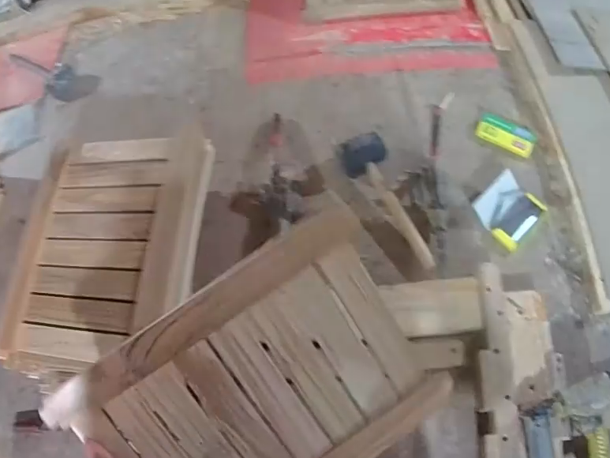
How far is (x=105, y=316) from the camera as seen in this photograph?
67.9 cm

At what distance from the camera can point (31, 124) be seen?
1143mm

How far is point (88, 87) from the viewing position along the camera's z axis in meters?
1.201

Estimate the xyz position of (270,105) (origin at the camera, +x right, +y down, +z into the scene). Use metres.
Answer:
(-0.077, -0.287, 1.104)

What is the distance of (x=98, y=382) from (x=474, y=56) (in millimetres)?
1105

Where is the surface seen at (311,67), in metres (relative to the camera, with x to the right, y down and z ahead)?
(0.021, -0.399, 1.160)

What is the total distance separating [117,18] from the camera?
1.352 m

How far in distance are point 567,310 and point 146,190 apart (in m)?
0.782

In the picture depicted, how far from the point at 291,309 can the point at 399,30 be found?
0.898 m

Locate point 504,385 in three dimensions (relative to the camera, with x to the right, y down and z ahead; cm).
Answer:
(33.2, 25.0, 72.1)

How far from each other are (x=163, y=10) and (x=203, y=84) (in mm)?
412

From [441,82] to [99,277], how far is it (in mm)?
859

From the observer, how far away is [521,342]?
748 mm

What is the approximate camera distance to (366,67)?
114.7 centimetres

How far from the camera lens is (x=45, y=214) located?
2.557 ft

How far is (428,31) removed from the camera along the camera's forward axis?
1.159m

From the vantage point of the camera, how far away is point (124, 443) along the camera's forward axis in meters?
0.517
